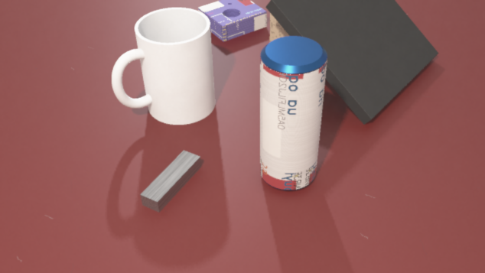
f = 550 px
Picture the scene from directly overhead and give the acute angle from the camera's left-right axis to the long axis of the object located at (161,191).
60°.

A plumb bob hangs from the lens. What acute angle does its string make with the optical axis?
51°.

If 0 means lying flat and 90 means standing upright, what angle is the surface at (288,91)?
90°.

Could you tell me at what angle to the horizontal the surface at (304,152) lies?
90°.

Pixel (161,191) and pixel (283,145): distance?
118 mm.

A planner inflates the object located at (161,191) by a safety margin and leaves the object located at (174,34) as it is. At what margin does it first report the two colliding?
58 mm.

